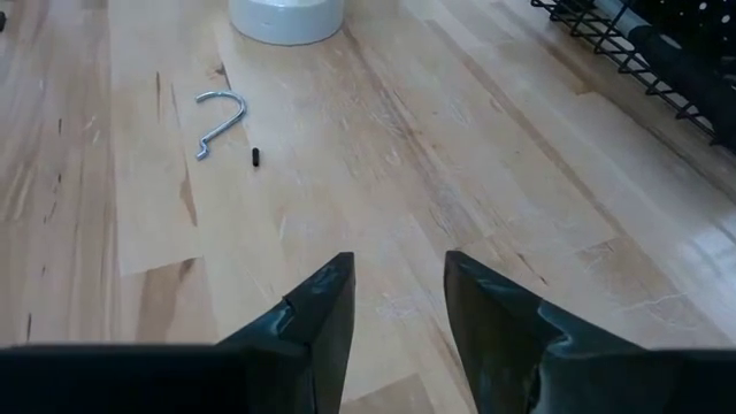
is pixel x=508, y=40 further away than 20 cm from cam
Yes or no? Yes.
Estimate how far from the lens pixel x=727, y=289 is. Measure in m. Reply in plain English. From the lens, pixel x=727, y=289 is about 0.242 m away.
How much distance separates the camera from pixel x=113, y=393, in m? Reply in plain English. The camera is separated from pixel x=113, y=393 by 0.035 m.
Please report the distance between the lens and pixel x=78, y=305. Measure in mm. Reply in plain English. Relative to the camera, pixel x=78, y=305 sits at a depth of 191 mm.
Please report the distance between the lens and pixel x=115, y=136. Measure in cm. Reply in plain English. From the viewpoint of this photo, pixel x=115, y=136 is 26.2 cm away.
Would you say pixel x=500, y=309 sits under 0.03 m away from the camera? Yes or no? No.
